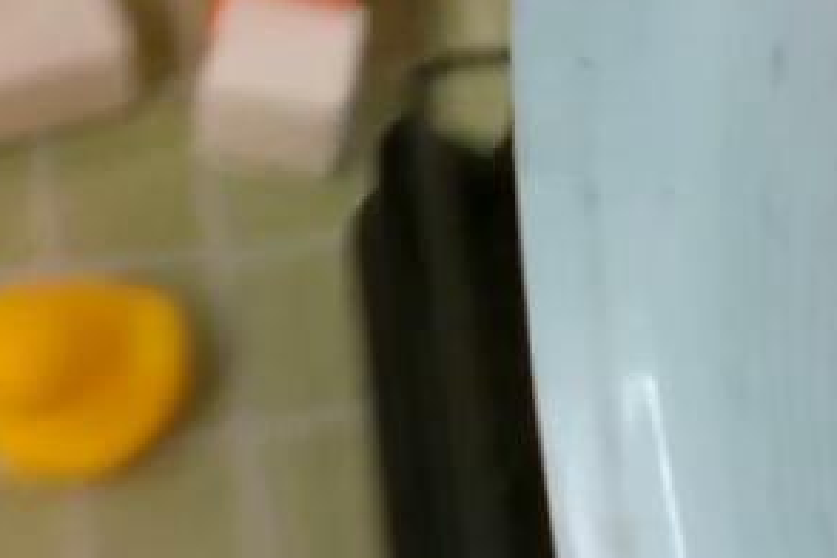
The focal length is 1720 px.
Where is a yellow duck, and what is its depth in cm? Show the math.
Pixel: (61, 374)
Edge pixels: (61, 280), (61, 476)
Apparent size = 476 − 280 = 196 px
Real size ≈ 4.5 cm
Depth = focal length × real size / apparent size = 1720 × 4.5 / 196 = 39.5 cm
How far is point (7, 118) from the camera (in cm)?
41.3
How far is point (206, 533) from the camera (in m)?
0.403
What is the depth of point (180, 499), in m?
0.405
